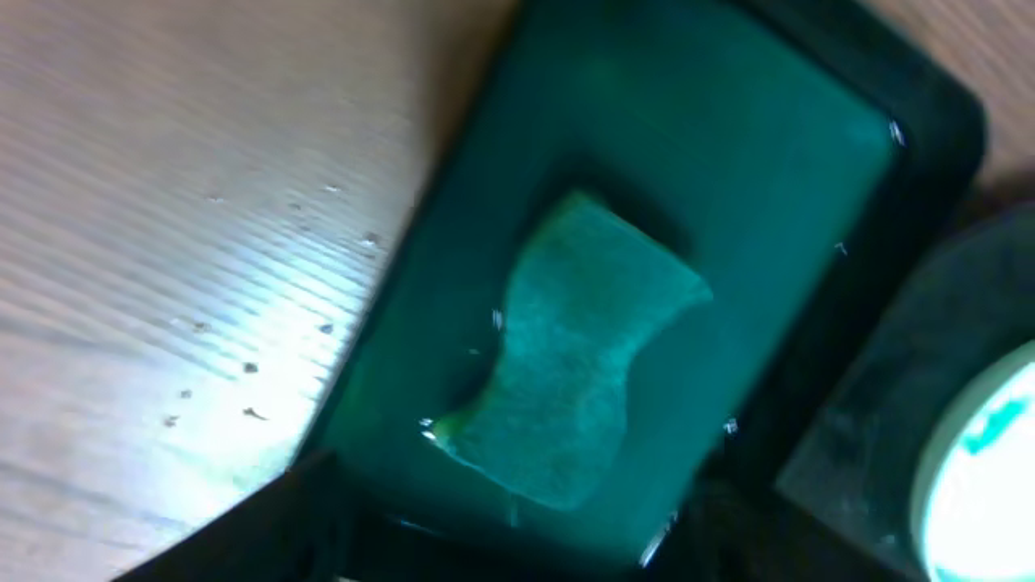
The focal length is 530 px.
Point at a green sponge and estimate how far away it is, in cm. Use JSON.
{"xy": [602, 288], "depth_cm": 20.0}
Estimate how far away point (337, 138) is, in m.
0.194
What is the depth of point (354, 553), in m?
0.216
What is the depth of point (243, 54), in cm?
18.1
